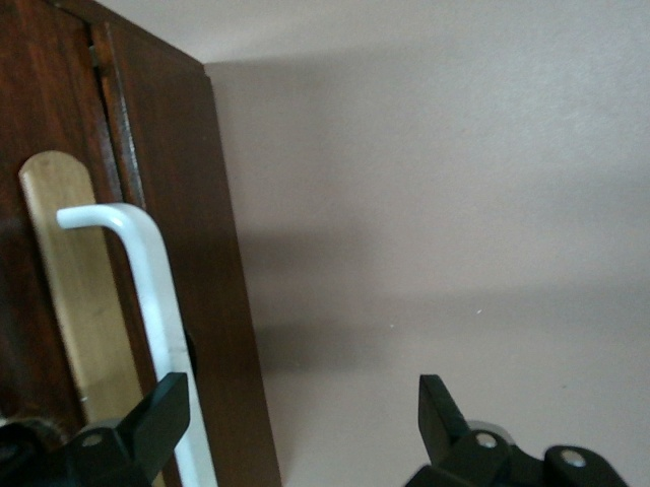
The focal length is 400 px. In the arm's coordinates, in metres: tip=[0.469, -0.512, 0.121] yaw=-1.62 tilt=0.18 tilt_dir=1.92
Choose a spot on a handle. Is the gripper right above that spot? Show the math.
Handle: at (152, 294)
Spot straight below the gripper: (344, 302)
Error right in the image ≈ -0.047 m
Error up in the image ≈ 0.051 m
Image right, in the arm's axes = (cos(yaw), sin(yaw)) = (cos(-1.62), sin(-1.62)) = (-0.049, -0.999)
Image up, in the arm's axes = (-sin(yaw), cos(yaw)) = (0.999, -0.049)
Move = error right * image right + error up * image up = -0.047 * (-0.049, -0.999) + 0.051 * (0.999, -0.049) = (0.053, 0.044) m
New position = tip + move = (0.469, -0.512) + (0.053, 0.044) = (0.522, -0.468) m
Distance to move = sqrt(0.053^2 + 0.044^2) = 0.069 m
Lined up (within 0.02 m)? 0.069 >= 0.02, so no
